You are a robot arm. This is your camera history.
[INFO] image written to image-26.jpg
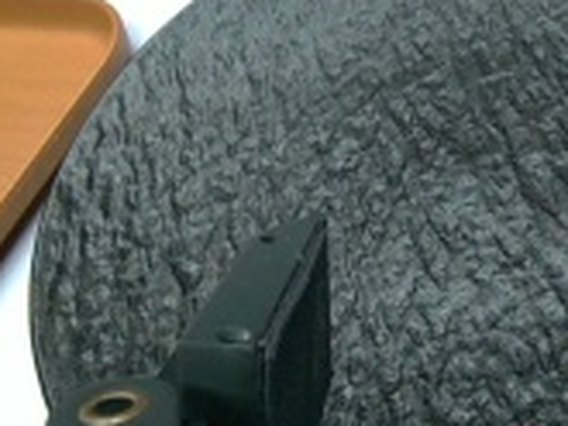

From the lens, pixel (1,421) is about eight inches away.
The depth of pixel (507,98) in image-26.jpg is seven inches.
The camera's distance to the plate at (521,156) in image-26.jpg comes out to seven inches.
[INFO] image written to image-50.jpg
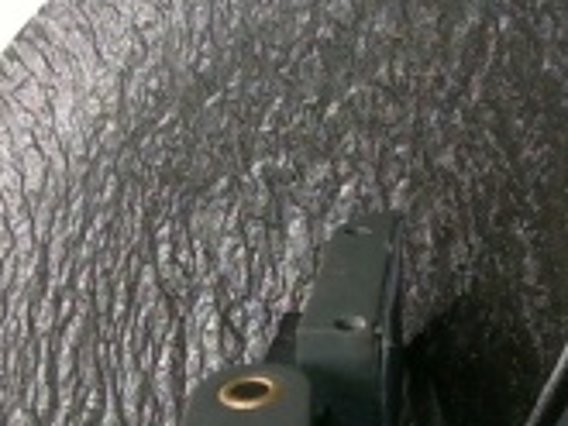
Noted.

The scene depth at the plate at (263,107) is seven inches.
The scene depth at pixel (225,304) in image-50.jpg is six inches.
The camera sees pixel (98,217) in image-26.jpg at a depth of eight inches.
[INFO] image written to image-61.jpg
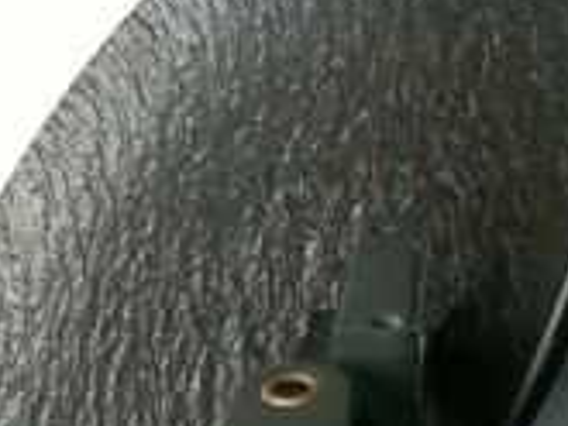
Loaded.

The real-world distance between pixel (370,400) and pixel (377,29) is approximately five inches.
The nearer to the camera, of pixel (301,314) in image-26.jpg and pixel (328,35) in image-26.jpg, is pixel (301,314) in image-26.jpg.
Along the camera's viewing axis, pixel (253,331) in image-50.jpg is five inches out.
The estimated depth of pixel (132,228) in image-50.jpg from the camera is seven inches.
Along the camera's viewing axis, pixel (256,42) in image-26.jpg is nine inches out.
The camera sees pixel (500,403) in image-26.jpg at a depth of six inches.
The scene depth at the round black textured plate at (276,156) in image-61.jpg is seven inches.
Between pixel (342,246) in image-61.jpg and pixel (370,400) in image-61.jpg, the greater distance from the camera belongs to pixel (342,246) in image-61.jpg.
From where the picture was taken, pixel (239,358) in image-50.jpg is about five inches away.
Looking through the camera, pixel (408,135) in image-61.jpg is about six inches away.
